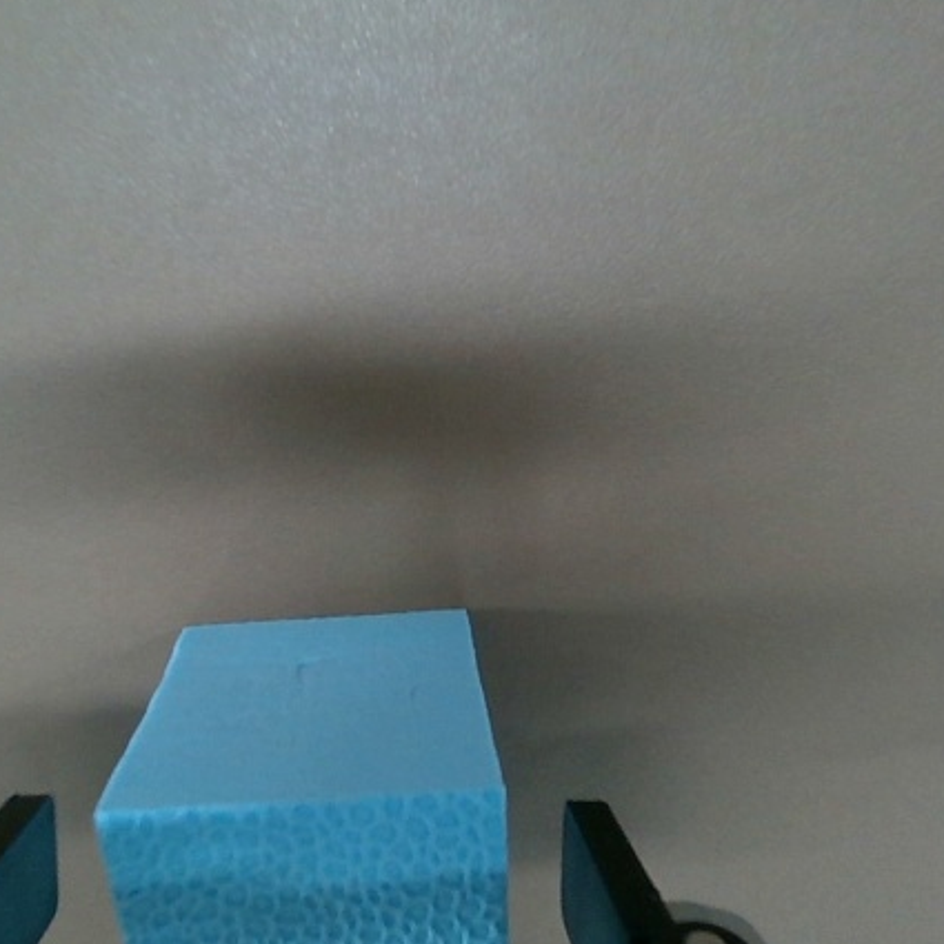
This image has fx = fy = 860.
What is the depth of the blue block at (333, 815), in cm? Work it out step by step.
Real size ~ 5.7 cm
Opposite edges: (96, 821), (502, 812)
Size in pixels = sqrt((502 - 96)**2 + (821 - 812)**2) = 406 px
Distance from the camera = focal length * real size / size in pixels = 860 * 5.7 / 406 = 12.1 cm
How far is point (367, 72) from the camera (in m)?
0.145
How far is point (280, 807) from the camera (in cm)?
12.0
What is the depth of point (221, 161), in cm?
14.9
